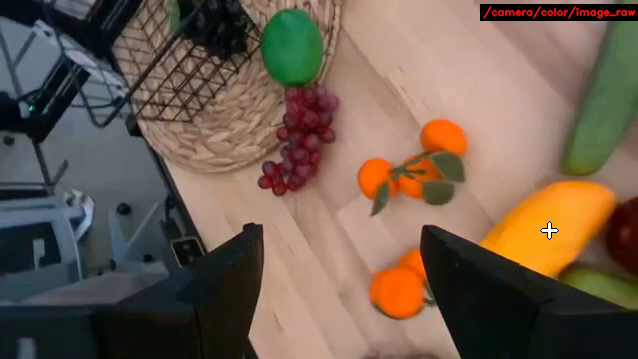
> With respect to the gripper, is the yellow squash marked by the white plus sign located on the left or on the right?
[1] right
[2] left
[1]
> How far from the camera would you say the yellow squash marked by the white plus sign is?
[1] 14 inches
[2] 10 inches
[2]
